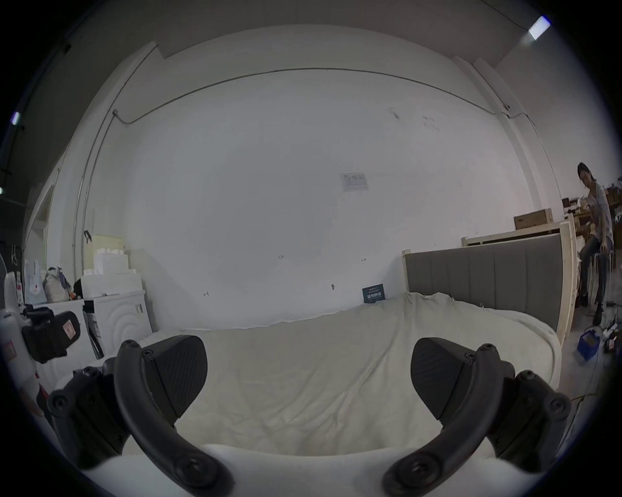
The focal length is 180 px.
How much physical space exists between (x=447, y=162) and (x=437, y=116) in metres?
0.788

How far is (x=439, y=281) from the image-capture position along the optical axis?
35.14 inches

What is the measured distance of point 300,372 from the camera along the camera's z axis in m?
0.543

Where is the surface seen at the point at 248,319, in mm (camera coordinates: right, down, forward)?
(-469, 532, 1265)

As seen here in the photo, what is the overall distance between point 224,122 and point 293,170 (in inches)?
36.82

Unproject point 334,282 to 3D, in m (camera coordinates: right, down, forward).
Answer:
(0.171, 0.255, 1.345)

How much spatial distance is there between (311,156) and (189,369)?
159.7 centimetres

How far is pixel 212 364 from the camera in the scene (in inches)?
23.95

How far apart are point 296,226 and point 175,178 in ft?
4.087

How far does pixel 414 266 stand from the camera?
1.165 meters

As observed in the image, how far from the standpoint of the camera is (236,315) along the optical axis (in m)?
1.261

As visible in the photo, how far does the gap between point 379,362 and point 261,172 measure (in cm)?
146.2

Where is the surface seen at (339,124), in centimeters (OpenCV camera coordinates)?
(26.4, -118.1, 147.7)

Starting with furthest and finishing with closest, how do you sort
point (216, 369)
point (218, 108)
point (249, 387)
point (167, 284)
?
point (218, 108) → point (167, 284) → point (216, 369) → point (249, 387)

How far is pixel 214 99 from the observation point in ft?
4.662

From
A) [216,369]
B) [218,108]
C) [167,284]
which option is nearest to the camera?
[216,369]

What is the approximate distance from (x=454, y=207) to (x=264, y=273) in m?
1.941

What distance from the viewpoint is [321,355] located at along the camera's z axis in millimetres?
644

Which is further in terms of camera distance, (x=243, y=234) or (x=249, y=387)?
(x=243, y=234)

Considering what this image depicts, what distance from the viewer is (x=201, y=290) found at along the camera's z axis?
4.129ft

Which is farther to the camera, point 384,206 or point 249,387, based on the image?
point 384,206

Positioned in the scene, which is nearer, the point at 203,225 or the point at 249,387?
the point at 249,387

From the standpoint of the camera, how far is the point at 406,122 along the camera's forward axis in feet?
5.118
